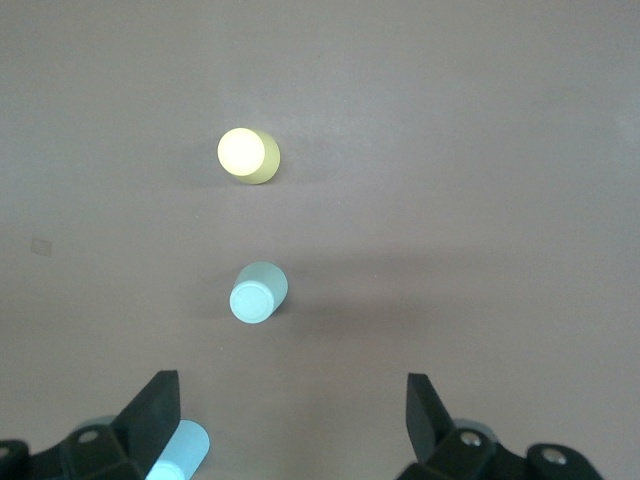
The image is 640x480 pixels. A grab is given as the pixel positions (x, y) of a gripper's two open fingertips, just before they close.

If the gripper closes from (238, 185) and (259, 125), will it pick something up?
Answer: Yes

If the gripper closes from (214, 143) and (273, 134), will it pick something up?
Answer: Yes

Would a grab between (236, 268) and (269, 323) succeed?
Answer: Yes

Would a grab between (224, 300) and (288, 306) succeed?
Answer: Yes

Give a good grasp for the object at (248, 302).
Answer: [[231, 275], [283, 309]]

